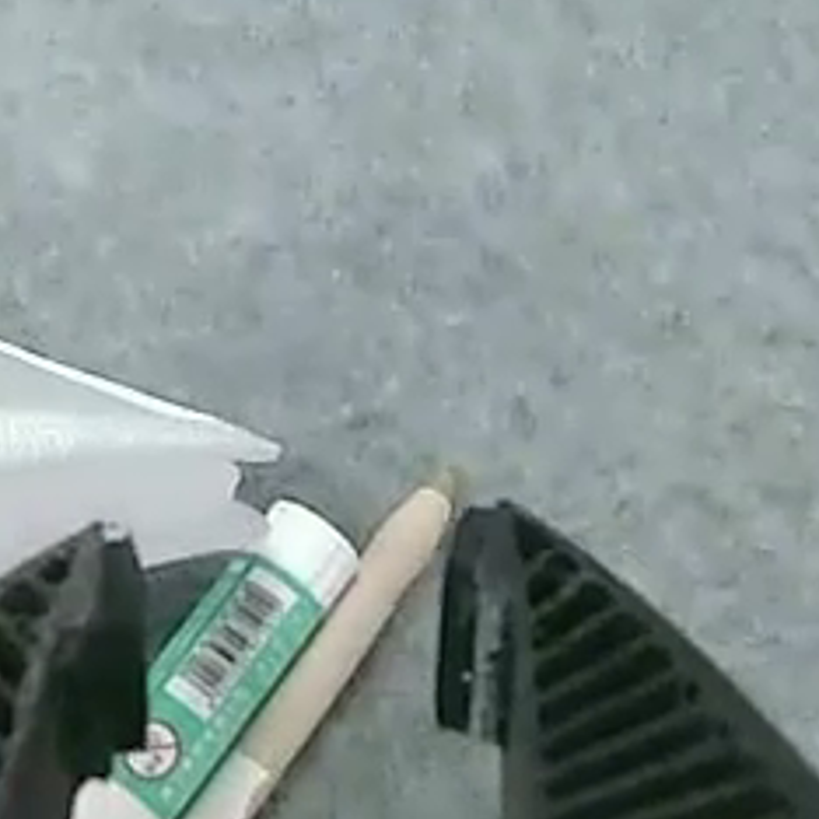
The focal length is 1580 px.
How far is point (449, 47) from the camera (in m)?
0.340
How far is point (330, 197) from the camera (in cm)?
32.3
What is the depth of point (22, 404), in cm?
28.9
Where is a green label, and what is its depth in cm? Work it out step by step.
Position in the image: (236, 645)
Opposite edges: (130, 790), (286, 574)
Size in the image = √((286 − 130)² + (790 − 574)²) = 266 px
Actual size ≈ 4.6 cm
Depth = focal length × actual size ÷ size in the image = 1580 × 4.6 ÷ 266 = 27.3 cm
